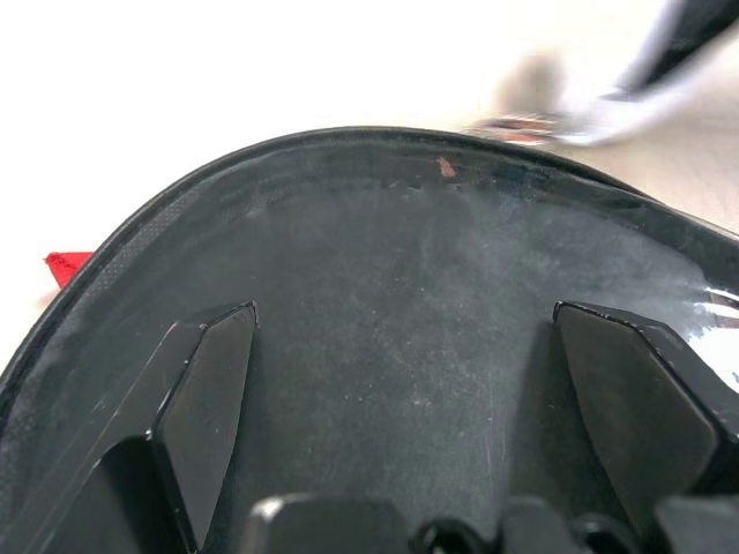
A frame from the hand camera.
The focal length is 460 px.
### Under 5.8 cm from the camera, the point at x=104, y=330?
No

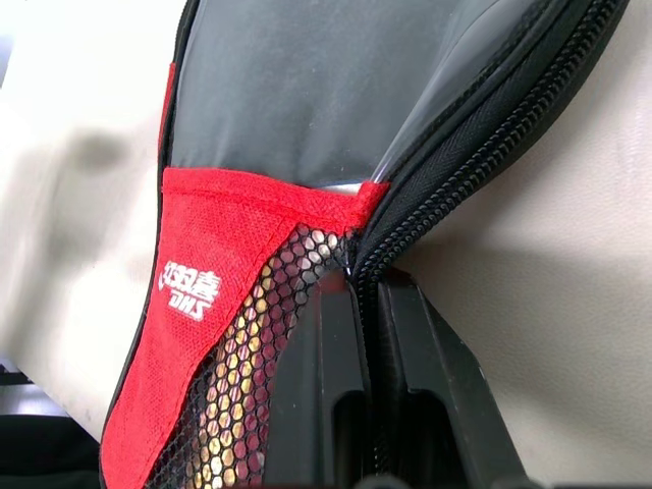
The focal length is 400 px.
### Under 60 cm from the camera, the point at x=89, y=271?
Yes

